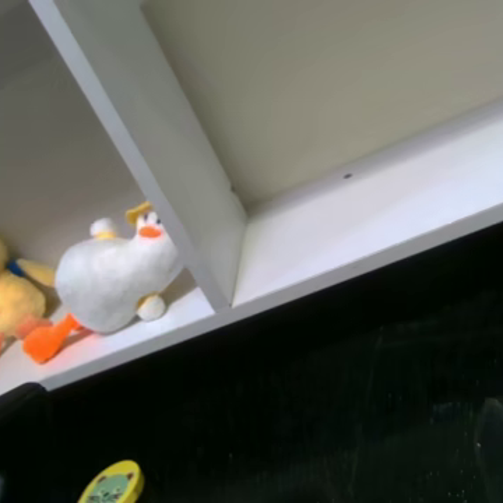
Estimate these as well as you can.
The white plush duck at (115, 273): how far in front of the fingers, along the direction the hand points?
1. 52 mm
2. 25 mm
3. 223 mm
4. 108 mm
3
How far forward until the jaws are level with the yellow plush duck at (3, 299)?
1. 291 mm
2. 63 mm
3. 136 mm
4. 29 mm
1
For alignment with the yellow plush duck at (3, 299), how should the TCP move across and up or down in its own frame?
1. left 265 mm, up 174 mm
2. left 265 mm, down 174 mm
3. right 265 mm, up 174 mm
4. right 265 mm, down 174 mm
2
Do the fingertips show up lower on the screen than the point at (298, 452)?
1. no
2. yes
1
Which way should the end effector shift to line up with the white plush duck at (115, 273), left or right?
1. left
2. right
1
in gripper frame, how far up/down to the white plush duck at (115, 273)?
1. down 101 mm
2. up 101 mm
1
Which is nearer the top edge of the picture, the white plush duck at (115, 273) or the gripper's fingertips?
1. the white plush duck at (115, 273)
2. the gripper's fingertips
1
